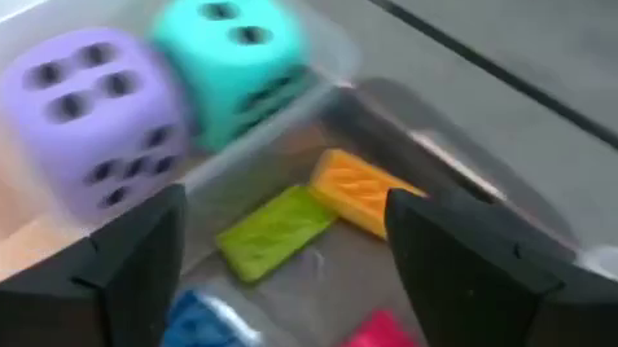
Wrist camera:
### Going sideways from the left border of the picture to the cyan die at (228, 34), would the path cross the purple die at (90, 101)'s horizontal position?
yes

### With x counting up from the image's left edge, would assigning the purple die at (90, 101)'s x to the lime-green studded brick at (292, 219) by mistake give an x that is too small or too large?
too small

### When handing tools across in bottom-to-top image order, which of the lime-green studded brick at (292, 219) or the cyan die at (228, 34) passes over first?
the lime-green studded brick

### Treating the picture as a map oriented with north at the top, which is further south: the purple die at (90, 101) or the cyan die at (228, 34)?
the purple die

